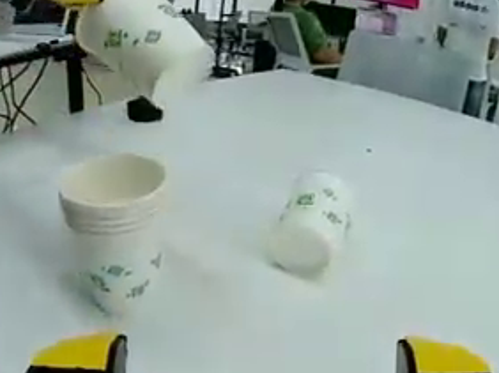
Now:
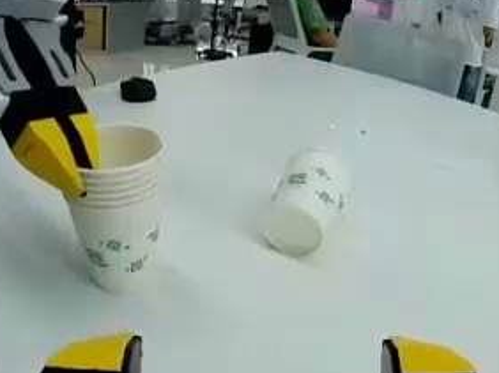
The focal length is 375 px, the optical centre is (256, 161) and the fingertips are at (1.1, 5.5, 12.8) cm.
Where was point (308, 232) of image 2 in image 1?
[315, 252]
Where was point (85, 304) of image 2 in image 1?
[88, 325]
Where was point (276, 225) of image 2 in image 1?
[283, 245]
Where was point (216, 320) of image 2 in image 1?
[221, 340]
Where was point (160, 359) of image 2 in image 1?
out of view
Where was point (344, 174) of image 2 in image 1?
[350, 193]
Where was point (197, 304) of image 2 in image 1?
[201, 325]
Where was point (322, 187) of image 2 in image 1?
[330, 208]
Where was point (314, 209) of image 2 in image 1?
[321, 229]
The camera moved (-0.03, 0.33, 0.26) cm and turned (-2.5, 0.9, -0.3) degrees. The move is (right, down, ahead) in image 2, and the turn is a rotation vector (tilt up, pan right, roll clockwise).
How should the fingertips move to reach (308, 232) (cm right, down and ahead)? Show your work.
Match in image 1: (315, 252)
Lens distortion: small
Without the rotation = (315, 252) rotated by (2.5, -0.9, 0.3) degrees = (308, 235)
Disparity in y = 235 - 232 = 3 px, too small to triangulate
Estimated depth ≈ 30.4 cm
Right of the camera ≈ 4.3 cm
Down from the camera ≈ 5.9 cm
Offset = (right, down, depth) - fingertips = (4.3, 5.9, 30.4) - (1.1, 5.5, 12.8) = (3.2, 0.4, 17.6) cm
Between the fingers? no
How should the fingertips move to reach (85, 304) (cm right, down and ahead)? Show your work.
Match in image 1: (88, 325)
Lens distortion: too large to triangulate
Estimated depth ≈ 23.9 cm
Right of the camera ≈ -12.5 cm
Down from the camera ≈ 10.5 cm
Offset = (right, down, depth) - fingertips = (-12.5, 10.5, 23.9) - (1.1, 5.5, 12.8) = (-13.6, 5.0, 11.1) cm
Between the fingers? no
